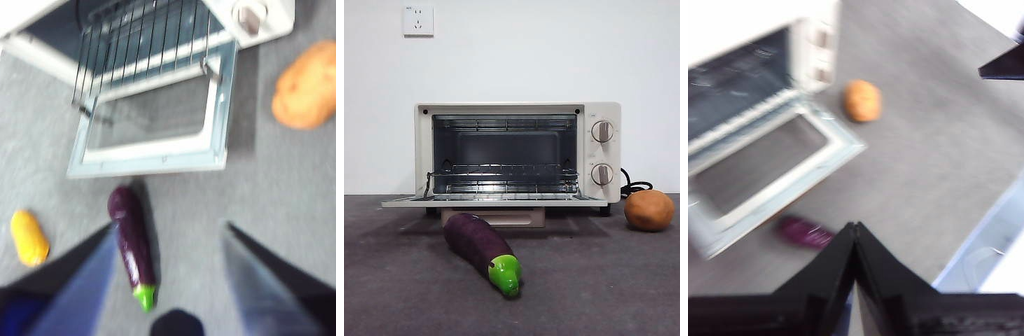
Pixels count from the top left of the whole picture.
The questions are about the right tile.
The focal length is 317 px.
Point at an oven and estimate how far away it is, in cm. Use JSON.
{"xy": [814, 48], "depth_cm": 51.4}
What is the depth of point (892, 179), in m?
0.573
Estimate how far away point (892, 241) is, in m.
0.517
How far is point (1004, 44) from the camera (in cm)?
81.0
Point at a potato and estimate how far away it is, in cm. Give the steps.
Position in the image: (862, 99)
Edge pixels: (862, 80), (862, 121)
Span in pixels = 121 - 80 = 41 px
Physical span ≈ 8.1 cm
Distance = focal length × physical span / span in pixels = 317 × 8.1 / 41 = 62.6 cm
